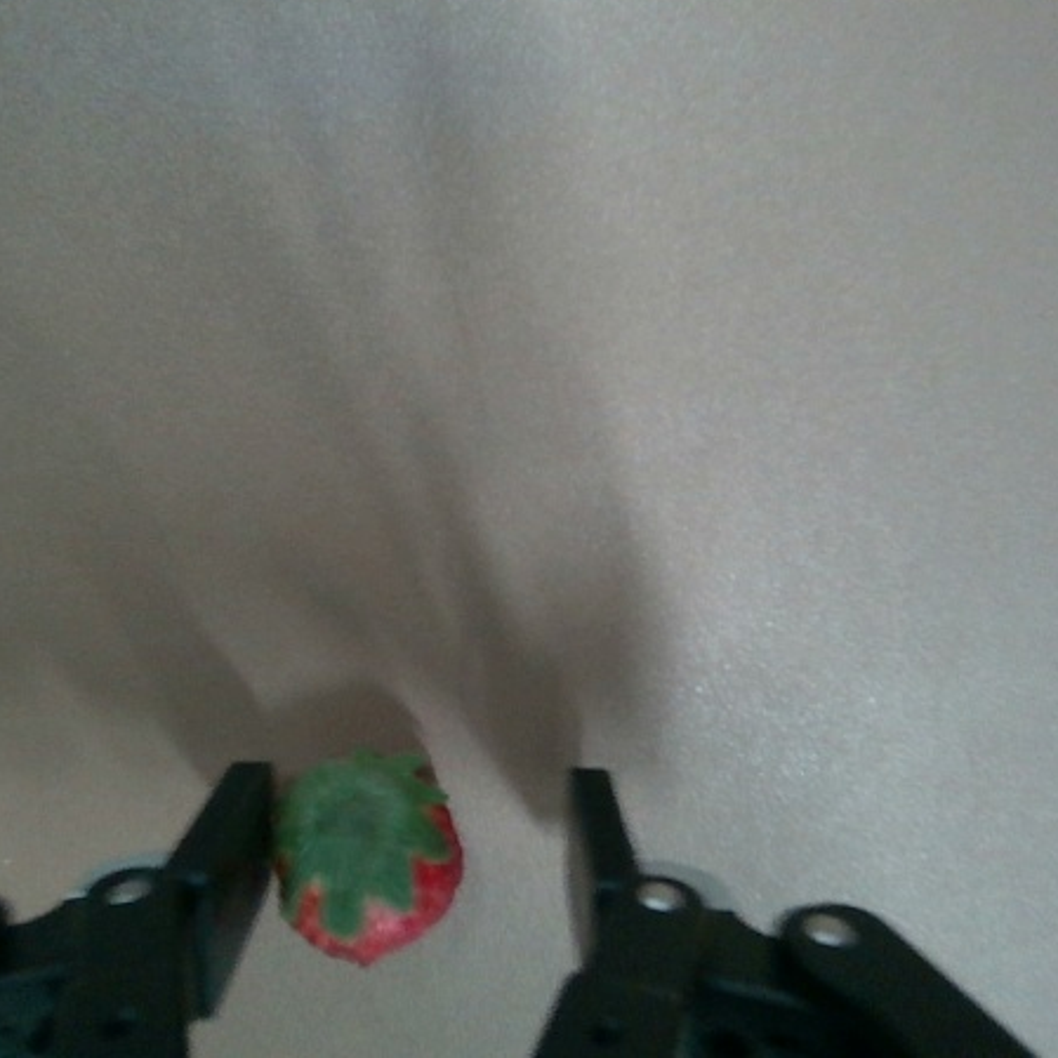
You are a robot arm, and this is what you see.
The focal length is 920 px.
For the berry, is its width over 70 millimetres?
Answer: nope
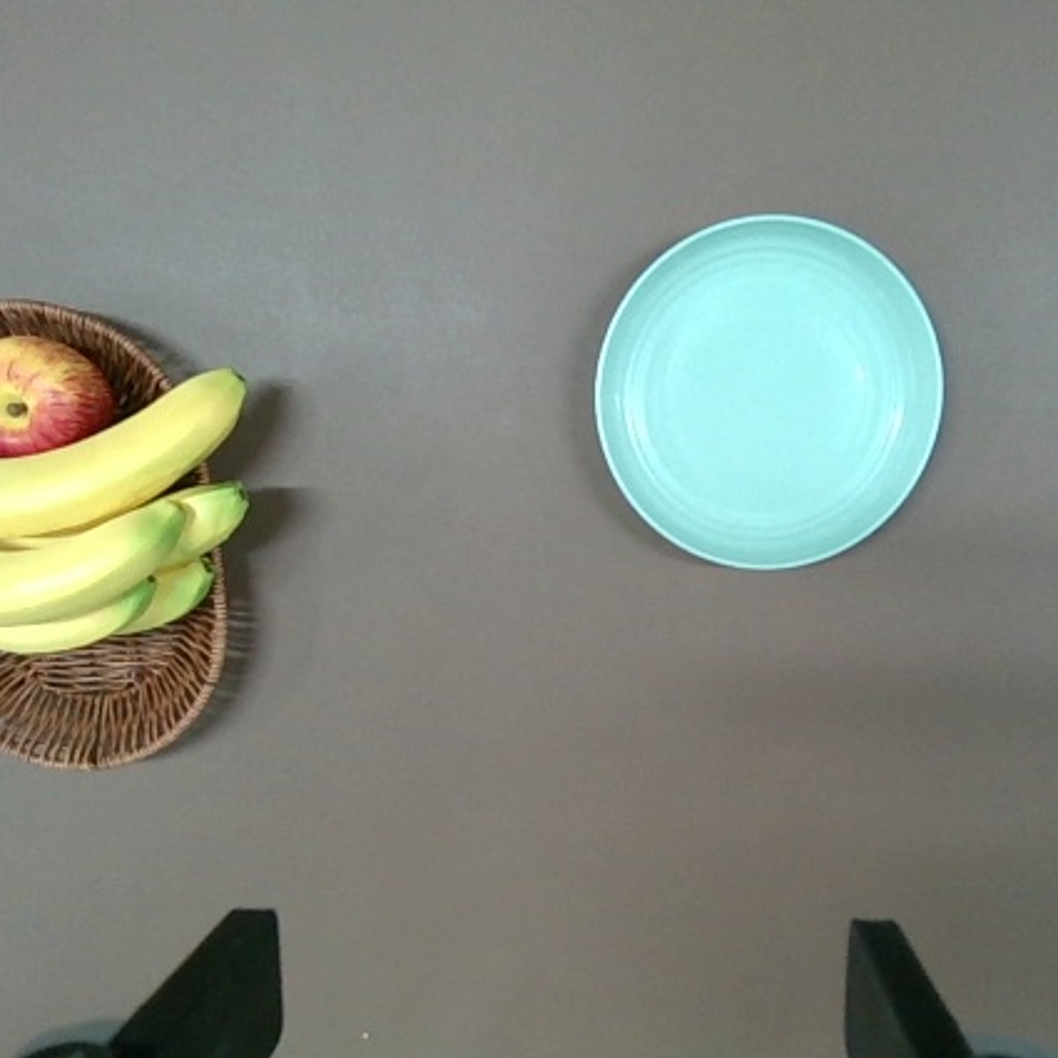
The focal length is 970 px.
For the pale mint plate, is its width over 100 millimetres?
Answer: yep
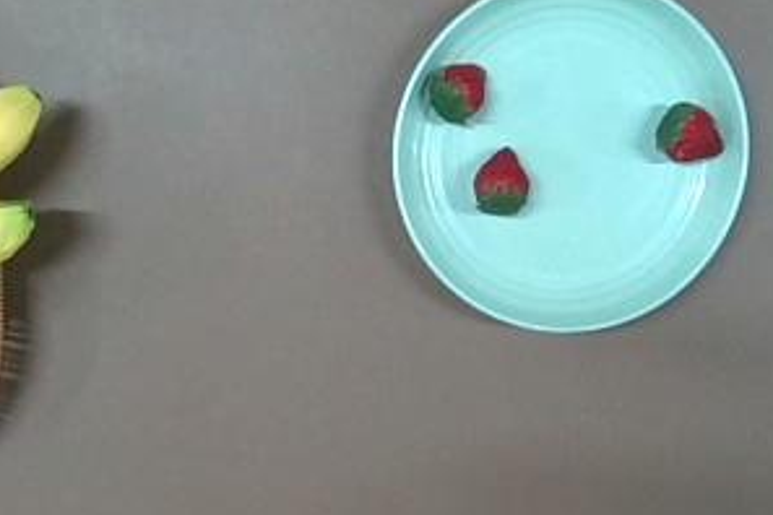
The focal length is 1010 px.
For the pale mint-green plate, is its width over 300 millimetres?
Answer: nope
